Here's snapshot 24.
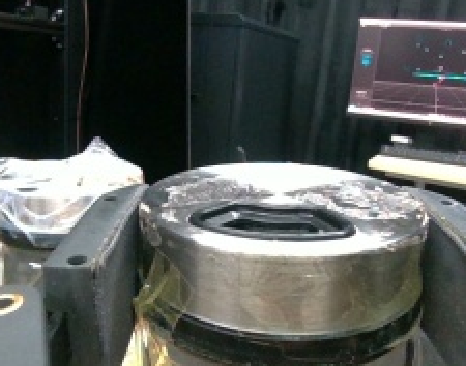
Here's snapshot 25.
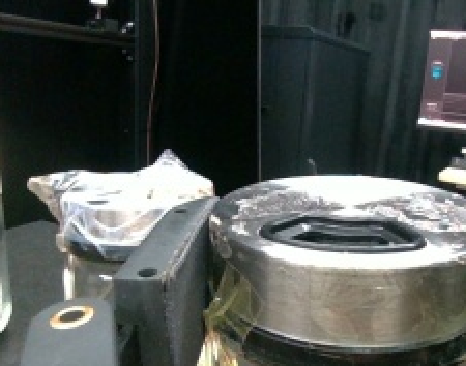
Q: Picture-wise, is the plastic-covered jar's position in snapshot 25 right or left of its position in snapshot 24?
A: Right.
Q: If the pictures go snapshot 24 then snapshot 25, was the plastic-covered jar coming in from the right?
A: No.
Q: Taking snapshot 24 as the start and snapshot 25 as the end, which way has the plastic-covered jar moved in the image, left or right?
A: Right.
